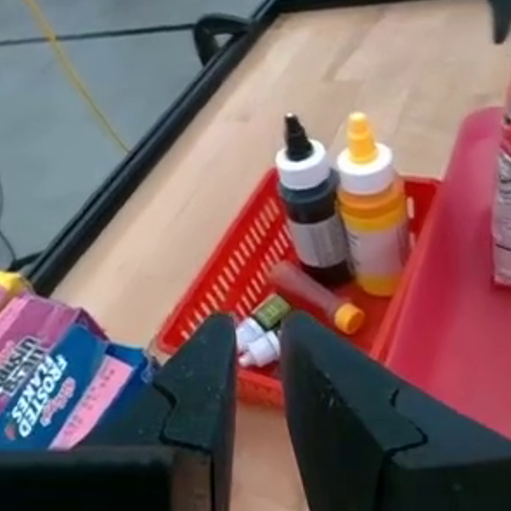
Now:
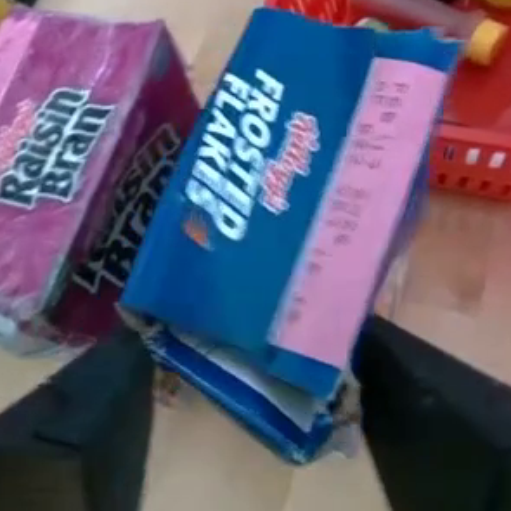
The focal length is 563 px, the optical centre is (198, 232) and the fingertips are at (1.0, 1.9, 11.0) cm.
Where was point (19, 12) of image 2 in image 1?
[21, 294]
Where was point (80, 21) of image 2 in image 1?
[48, 303]
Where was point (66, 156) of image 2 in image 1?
[19, 372]
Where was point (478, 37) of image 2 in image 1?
[340, 314]
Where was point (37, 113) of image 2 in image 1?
[13, 348]
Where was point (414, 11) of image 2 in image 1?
[306, 292]
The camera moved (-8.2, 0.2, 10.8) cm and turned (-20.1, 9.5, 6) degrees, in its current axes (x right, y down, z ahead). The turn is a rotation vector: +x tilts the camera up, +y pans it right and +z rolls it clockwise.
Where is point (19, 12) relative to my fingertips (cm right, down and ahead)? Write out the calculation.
Match in image 1: (21, 294)
Lens distortion: small
With the camera's turn undone = (21, 294) rotated by (20.1, -9.5, -6) degrees = (-96, 116)
Parallax in x = -96 − 19 = -115 px
Pixels from centre = -96 − 198 = -294 px
Depth = (focal length × move right − pixels from centre × move ahead) / parallax = (563 × (-8.2) − (-294) × 10.8) / (-115) = (-4616.6 − (-3175.2)) / (-115) = -1441.4 / (-115) = 12.5 cm
Right of the camera = (x − centre x) × depth / focal length = (19 − 198) × 12.5 / 563 = -4.0 cm
Down from the camera = (y − centre y) × depth / focal length = (12 − 232) × 12.5 / 563 = -4.9 cm
From the fingertips = (right, down, depth) − fingertips = (-4.0, -4.9, 12.5) − (1.0, 1.9, 11.0) = (-5.0, -6.8, 1.5) cm
Between the fingers? no
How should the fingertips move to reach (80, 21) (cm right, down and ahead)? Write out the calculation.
Match in image 1: (48, 303)
Lens distortion: small
With the camera's turn undone = (48, 303) rotated by (20.1, -9.5, -6) degrees = (-63, 123)
Parallax in x = -63 − 80 = -143 px
Pixels from centre = -63 − 198 = -261 px
Depth = (focal length × move right − pixels from centre × move ahead) / parallax = (563 × (-8.2) − (-261) × 10.8) / (-143) = (-4616.6 − (-2818.8)) / (-143) = -1797.8 / (-143) = 12.6 cm
Right of the camera = (x − centre x) × depth / focal length = (80 − 198) × 12.6 / 563 = -2.6 cm
Down from the camera = (y − centre y) × depth / focal length = (21 − 232) × 12.6 / 563 = -4.7 cm
From the fingertips = (right, down, depth) − fingertips = (-2.6, -4.7, 12.6) − (1.0, 1.9, 11.0) = (-3.6, -6.6, 1.6) cm
Between the fingers? no
